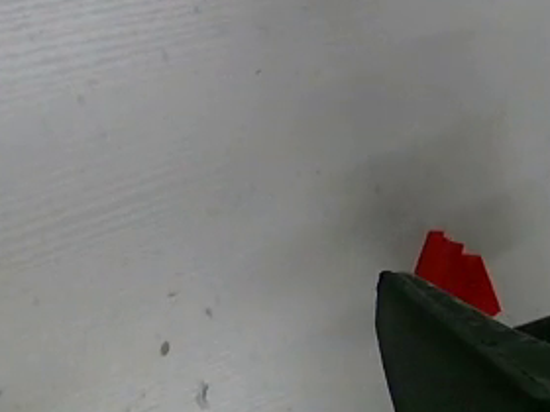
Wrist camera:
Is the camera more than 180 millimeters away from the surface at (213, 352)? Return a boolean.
true

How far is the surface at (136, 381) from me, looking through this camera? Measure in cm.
30.9 centimeters

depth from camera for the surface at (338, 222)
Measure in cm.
36.3 centimeters

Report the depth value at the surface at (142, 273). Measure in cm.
31.1 centimeters

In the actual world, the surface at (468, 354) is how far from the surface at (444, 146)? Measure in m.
0.301 meters

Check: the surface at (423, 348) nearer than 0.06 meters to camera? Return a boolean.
false

